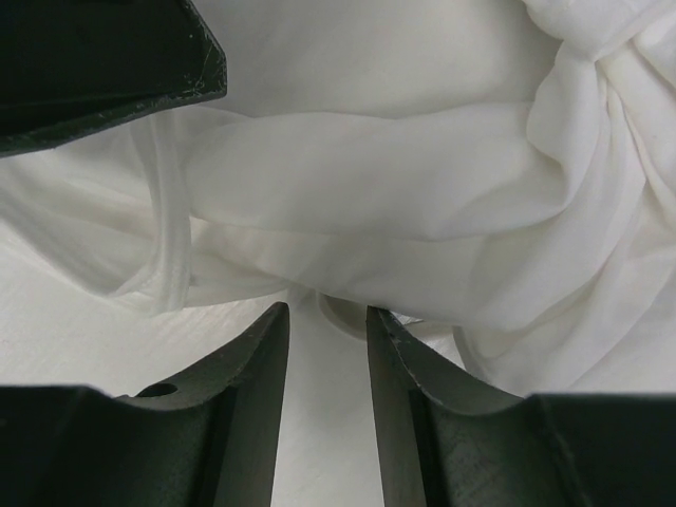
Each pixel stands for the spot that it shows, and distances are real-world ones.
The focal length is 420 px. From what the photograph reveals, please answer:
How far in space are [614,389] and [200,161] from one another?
0.144m

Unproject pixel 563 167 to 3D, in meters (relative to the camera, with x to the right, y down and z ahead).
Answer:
(0.060, -0.024, 0.109)

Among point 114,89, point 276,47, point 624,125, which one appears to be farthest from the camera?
point 276,47

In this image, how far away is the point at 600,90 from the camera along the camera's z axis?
110mm

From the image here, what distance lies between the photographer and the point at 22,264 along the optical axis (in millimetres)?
153

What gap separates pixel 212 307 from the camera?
0.157m

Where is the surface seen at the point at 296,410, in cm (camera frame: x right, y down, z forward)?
(-1.6, 6.0, 16.2)

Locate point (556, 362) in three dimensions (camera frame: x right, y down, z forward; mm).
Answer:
(63, 31, 119)

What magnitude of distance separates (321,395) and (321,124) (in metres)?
0.101

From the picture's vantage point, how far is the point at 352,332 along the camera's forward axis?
0.156 meters

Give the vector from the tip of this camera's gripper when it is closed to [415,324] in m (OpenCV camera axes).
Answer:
(0.031, 0.003, -0.006)

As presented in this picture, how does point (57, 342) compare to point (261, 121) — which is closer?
point (261, 121)

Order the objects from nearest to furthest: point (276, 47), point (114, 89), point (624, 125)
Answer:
1. point (114, 89)
2. point (624, 125)
3. point (276, 47)

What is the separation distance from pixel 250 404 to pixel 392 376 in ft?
0.099

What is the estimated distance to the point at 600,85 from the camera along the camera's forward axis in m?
0.111

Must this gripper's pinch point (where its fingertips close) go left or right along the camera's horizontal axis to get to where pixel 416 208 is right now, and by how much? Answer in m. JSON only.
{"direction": "right", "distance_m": 0.026}

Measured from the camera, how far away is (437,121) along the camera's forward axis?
11.6 cm

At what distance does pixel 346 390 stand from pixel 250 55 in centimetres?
12.9

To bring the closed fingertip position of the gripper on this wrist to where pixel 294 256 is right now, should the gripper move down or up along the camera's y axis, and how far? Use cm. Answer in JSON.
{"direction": "up", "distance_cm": 2.0}

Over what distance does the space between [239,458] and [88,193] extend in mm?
105

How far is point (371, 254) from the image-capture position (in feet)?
0.417

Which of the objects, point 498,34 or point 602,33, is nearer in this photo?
point 602,33

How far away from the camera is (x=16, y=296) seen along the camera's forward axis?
6.09 inches

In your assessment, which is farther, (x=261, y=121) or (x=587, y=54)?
(x=261, y=121)

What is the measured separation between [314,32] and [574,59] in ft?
0.278

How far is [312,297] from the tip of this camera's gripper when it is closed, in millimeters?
10

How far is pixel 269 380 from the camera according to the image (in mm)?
100
